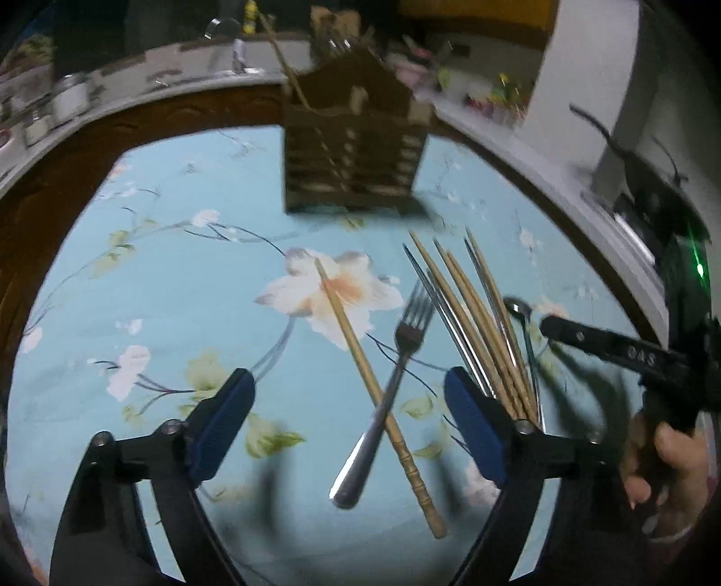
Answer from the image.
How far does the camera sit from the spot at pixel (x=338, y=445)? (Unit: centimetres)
14.9 centimetres
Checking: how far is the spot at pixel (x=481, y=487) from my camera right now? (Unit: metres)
0.135 metres
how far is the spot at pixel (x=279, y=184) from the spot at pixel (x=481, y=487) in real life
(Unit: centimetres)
37.4 centimetres
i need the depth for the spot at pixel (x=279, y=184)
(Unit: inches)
12.9 inches
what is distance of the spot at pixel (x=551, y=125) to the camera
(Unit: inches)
23.2 inches
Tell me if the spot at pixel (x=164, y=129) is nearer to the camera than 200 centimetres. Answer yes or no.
Yes
